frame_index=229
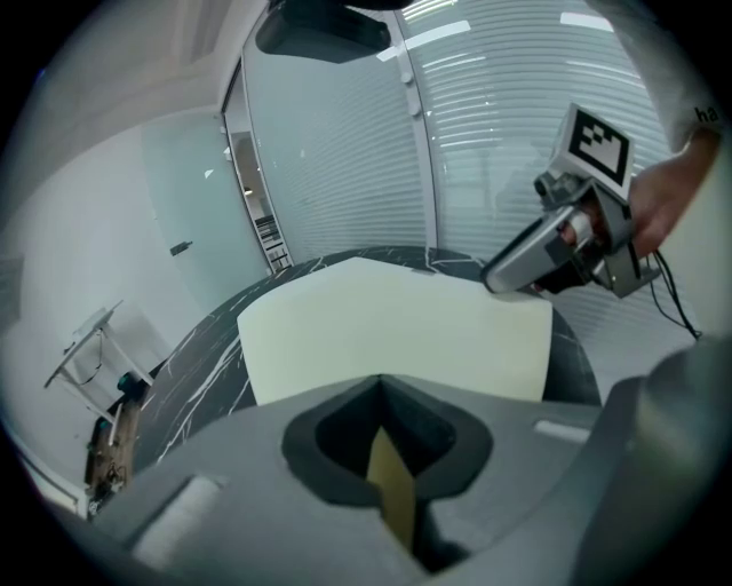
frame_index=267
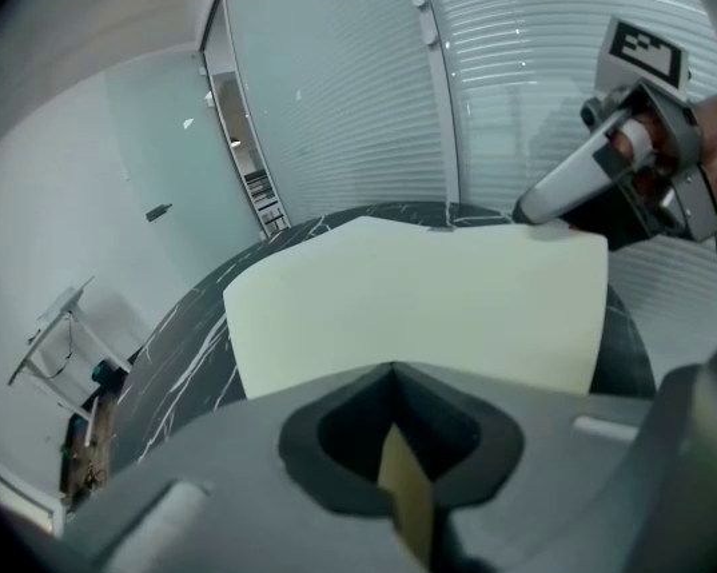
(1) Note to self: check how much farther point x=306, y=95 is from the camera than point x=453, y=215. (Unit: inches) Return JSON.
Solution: {"estimate_in": 6.3}
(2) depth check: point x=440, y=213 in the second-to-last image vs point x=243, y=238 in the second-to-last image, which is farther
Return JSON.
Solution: {"estimate": "point x=243, y=238 in the second-to-last image"}
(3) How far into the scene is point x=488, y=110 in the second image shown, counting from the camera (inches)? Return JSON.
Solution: {"estimate_in": 10.4}
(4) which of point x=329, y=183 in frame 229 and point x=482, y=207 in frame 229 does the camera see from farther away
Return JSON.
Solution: {"estimate": "point x=329, y=183 in frame 229"}
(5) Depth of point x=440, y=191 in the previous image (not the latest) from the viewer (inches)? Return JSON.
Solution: {"estimate_in": 16.3}
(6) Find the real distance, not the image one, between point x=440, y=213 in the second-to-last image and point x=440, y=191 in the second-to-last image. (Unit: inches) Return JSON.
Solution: {"estimate_in": 2.4}
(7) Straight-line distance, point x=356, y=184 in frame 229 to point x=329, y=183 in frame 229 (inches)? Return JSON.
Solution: {"estimate_in": 5.9}
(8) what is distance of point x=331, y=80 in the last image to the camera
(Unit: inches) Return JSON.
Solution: {"estimate_in": 17.4}
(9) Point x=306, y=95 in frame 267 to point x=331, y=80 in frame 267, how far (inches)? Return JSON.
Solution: {"estimate_in": 6.0}
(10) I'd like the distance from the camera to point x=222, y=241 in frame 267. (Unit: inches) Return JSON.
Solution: {"estimate_in": 67.7}
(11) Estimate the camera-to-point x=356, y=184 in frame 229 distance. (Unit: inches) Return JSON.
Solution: {"estimate_in": 22.5}
